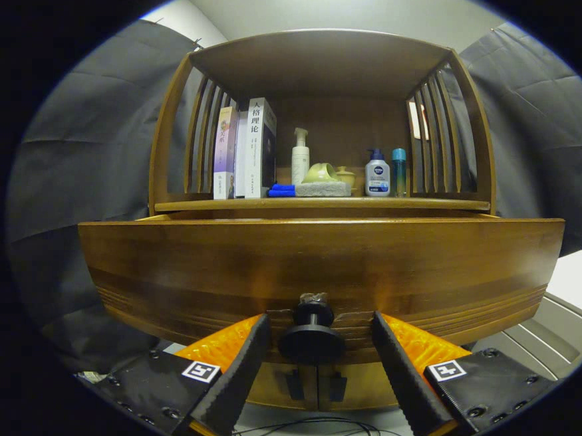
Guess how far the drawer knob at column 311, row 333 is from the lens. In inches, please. Its depth is about 4.1 in.
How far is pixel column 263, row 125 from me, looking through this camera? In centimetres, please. I'd estimate 45.4 cm.
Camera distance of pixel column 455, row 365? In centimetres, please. That's 4.6 cm.
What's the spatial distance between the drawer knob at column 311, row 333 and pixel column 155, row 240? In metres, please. ~0.136 m
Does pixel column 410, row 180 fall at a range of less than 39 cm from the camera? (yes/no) No
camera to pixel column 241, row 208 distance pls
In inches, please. Depth: 11.8 in.
